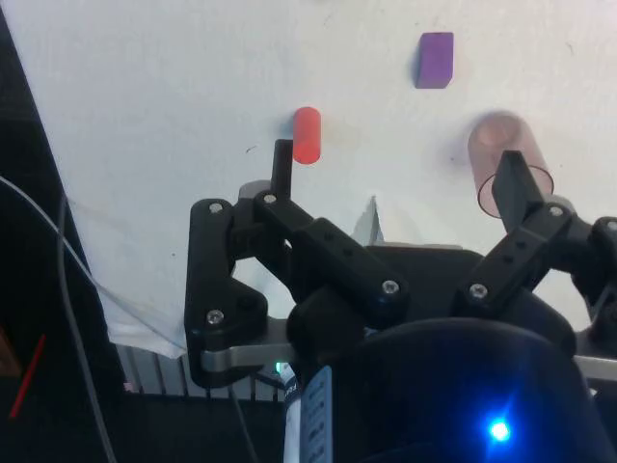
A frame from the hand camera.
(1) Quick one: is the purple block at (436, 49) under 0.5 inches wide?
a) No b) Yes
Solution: a)
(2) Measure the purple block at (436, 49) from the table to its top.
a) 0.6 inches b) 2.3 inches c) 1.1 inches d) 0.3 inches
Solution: c)
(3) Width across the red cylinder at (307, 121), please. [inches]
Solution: 1.1 inches
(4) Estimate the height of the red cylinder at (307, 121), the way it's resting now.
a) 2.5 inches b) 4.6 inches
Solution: a)
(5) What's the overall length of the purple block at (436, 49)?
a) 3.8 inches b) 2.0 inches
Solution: b)
